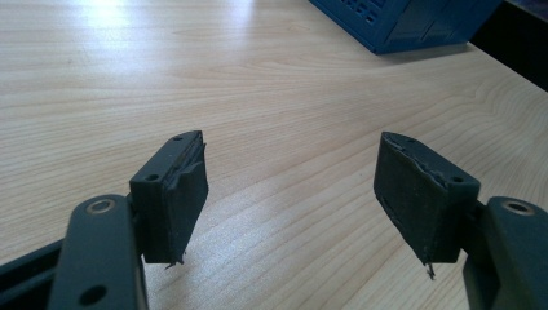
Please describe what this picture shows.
The picture shows two dark gripper fingers with worn pads above a light wood-grain surface, with part of a blue item with openings in its side near the top edge.

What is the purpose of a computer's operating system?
An operating system manages the computer's hardware and provides services that allow other programs to run.

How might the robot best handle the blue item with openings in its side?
It should grip the item gently by an upper edge, if one is within reach, and lift it slowly while keeping it level.

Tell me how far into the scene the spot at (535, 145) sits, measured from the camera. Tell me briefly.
Its depth is about 29.2 centimeters.

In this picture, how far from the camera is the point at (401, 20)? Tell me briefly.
30.0 centimeters or so.

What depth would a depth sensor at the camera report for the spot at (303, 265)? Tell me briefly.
Depth: 13.9 centimeters.

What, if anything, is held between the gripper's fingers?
Nothing; the gripper is empty.

